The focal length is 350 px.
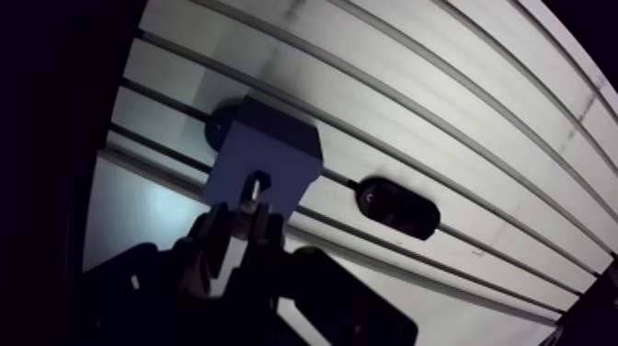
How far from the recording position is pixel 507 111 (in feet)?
1.083

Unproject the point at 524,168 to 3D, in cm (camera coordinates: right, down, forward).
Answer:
(25.7, -1.6, 35.5)

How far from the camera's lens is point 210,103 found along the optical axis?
0.312 m

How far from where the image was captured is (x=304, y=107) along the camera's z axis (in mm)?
327

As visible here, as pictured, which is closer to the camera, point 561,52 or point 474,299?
point 561,52

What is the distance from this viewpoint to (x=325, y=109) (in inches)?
12.56

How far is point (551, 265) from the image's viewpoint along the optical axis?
1.439 ft

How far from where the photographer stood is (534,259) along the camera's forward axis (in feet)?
1.405

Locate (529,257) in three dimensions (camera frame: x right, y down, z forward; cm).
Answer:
(32.3, 10.7, 42.5)

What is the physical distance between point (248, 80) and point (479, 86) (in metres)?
0.228

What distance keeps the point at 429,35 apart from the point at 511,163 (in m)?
0.178

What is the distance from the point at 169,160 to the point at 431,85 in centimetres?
26.8

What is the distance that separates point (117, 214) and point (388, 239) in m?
0.310

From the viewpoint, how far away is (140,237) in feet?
1.211

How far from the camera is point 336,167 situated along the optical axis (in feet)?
1.145

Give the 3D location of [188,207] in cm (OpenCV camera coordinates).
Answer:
(-12.2, 2.6, 35.2)

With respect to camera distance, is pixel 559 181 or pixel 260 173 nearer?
pixel 260 173

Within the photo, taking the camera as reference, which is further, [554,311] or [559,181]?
[554,311]

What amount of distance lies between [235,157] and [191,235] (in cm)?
12.1

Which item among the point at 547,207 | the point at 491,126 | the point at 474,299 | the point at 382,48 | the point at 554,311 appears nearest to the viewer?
the point at 382,48

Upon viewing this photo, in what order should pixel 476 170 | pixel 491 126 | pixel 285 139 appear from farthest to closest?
pixel 476 170
pixel 491 126
pixel 285 139

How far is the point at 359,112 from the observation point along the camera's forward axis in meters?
0.322

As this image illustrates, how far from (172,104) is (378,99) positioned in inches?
7.70
